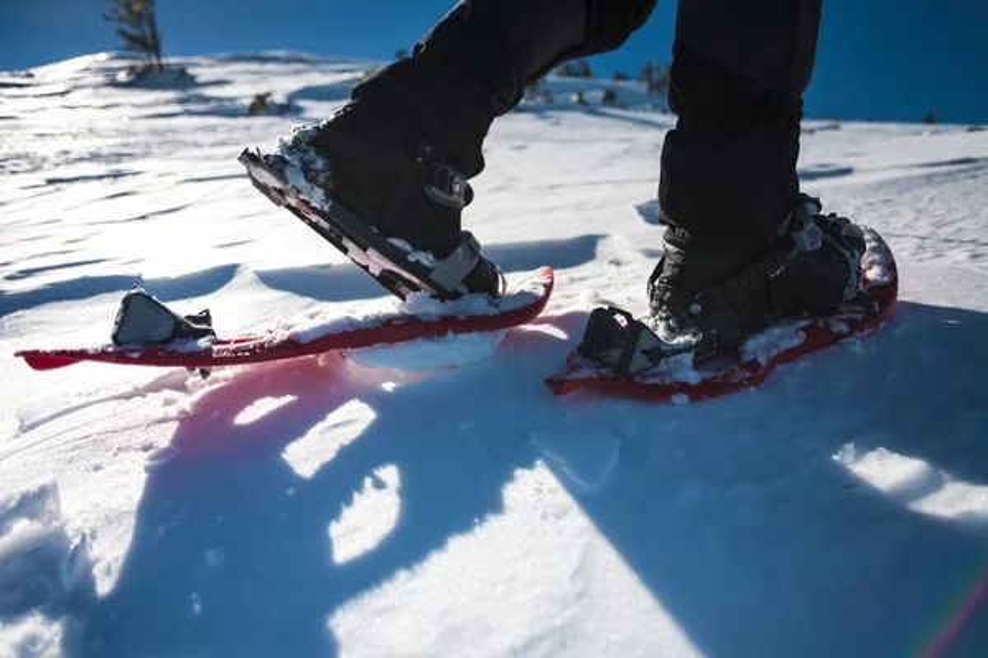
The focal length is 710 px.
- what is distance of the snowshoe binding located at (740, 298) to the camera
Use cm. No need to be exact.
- 81 centimeters
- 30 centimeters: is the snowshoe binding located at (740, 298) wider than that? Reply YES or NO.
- NO
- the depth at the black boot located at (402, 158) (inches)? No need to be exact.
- 30 inches
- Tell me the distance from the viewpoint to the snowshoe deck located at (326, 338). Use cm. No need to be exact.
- 77 centimeters
